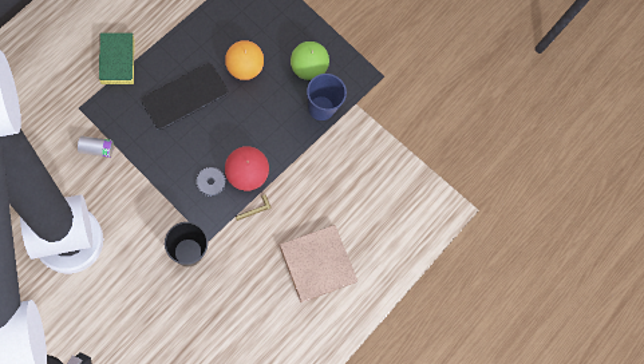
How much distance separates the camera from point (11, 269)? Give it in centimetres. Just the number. 89
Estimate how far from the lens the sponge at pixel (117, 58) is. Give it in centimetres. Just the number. 152
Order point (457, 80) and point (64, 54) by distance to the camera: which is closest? point (64, 54)
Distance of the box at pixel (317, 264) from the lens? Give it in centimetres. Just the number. 146
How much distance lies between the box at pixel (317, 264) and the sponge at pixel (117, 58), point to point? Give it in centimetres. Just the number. 56
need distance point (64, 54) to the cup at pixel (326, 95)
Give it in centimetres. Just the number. 52
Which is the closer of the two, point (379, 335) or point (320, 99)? point (320, 99)
